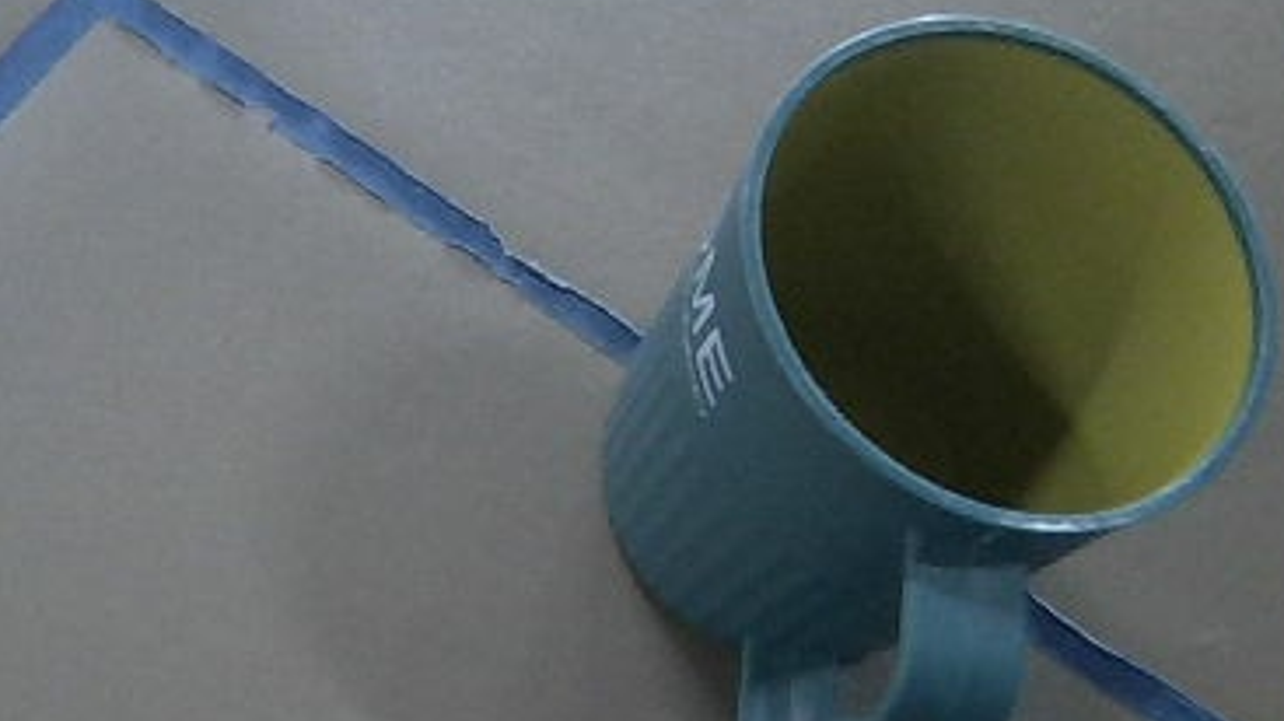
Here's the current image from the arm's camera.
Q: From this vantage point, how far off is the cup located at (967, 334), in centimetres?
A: About 31.2cm.
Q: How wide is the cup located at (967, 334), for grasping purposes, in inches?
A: About 2.7in.
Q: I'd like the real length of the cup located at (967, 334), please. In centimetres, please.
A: About 11.5cm.
